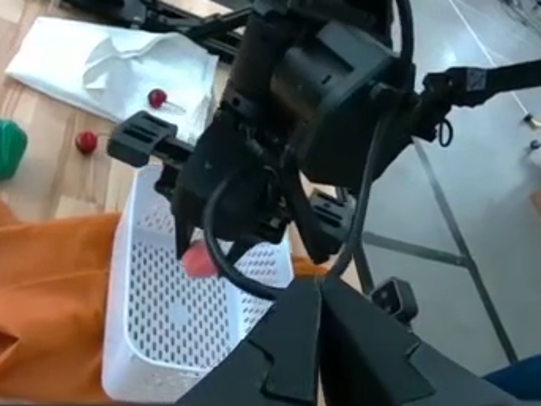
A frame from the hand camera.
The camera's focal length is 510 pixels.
Do you need to move left to be aligned with the white basket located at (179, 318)? Return a boolean.
True

